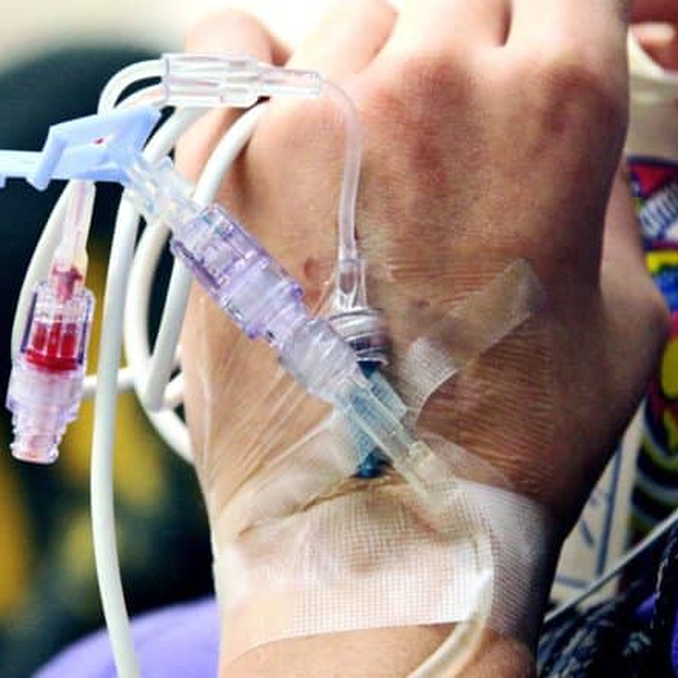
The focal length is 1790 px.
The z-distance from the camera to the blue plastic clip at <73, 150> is 30 centimeters.
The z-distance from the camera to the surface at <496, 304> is 32 centimeters.
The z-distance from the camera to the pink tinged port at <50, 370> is 32 centimeters.
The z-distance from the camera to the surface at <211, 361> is 34 centimeters.
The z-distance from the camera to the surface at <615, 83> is 34 centimeters.
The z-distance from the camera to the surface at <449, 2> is 35 centimeters.
